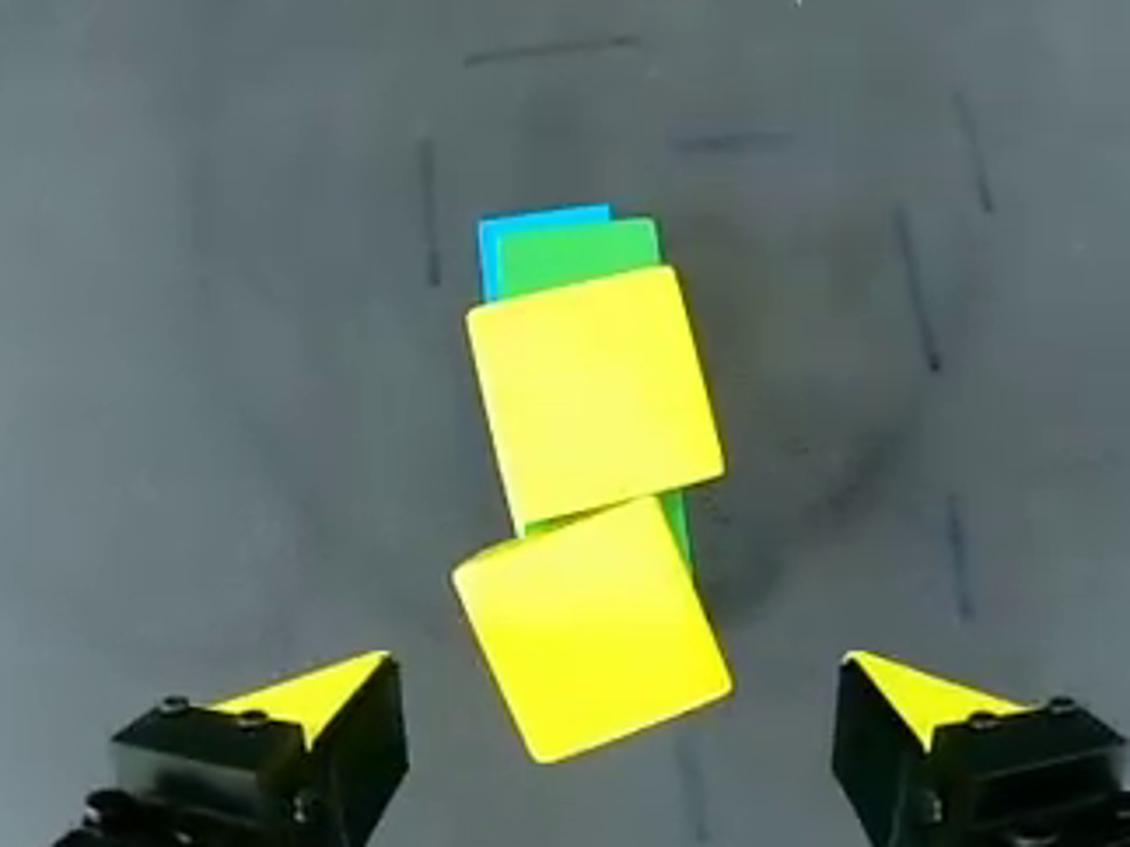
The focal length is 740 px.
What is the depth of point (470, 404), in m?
0.186
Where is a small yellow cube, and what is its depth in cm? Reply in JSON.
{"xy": [589, 372], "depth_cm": 10.0}
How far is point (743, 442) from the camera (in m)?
0.191
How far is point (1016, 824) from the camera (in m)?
0.066
